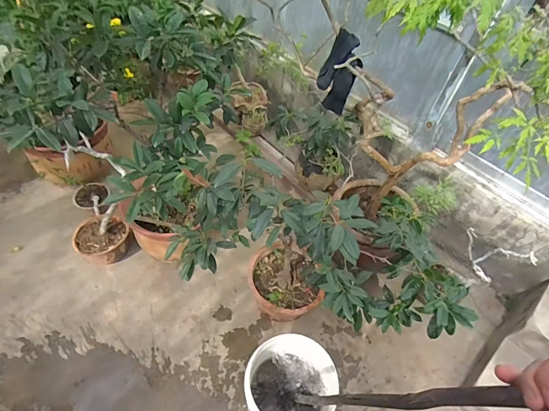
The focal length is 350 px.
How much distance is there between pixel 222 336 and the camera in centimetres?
151.6

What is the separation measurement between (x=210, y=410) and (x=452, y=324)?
0.924 m

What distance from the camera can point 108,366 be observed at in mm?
1399

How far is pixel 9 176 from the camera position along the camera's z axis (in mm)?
2018

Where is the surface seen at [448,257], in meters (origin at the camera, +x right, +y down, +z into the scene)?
(0.931, 0.276, 1.877)

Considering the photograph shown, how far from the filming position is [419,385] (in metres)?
1.453

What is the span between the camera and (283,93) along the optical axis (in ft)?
7.337

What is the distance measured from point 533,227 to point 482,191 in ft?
0.841

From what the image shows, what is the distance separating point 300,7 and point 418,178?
3.586 ft

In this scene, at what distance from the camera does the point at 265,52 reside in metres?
1.956

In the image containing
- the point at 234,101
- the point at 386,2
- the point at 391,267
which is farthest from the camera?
the point at 234,101

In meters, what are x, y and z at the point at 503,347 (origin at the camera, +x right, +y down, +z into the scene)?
(0.994, 0.616, 1.524)

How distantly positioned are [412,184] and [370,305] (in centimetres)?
95.6

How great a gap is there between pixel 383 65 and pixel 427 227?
897 millimetres

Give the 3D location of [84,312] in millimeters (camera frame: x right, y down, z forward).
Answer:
(-830, 467, 1533)

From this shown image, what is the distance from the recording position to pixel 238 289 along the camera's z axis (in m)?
1.648

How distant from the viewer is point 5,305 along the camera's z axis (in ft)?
4.979

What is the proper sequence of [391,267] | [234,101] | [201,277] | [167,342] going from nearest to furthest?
[391,267], [167,342], [201,277], [234,101]

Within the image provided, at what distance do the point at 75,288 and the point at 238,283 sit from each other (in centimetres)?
73.8

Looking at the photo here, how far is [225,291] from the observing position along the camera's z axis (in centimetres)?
163.8

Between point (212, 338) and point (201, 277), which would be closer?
point (212, 338)

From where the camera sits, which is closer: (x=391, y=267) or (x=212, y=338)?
(x=391, y=267)

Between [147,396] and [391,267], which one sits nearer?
[391,267]
